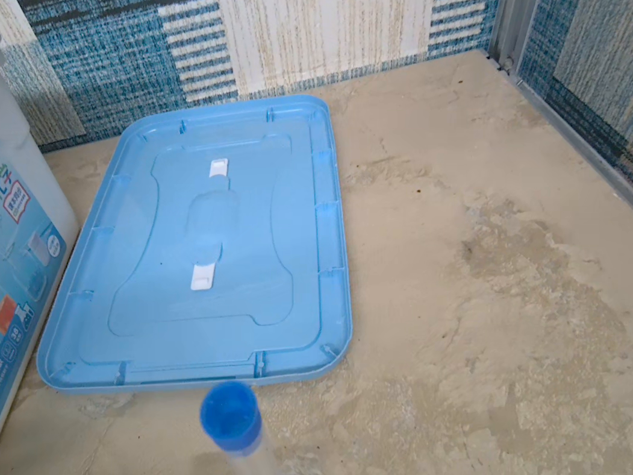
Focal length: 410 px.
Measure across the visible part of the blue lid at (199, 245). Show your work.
Real size ≈ 25.1 cm
Opposite edges: (73, 255), (343, 235)
Size in the image = √((343 − 73)² + (255 − 235)²) = 271 px
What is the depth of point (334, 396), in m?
0.283
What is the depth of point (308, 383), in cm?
29.1
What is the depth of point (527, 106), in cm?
43.2
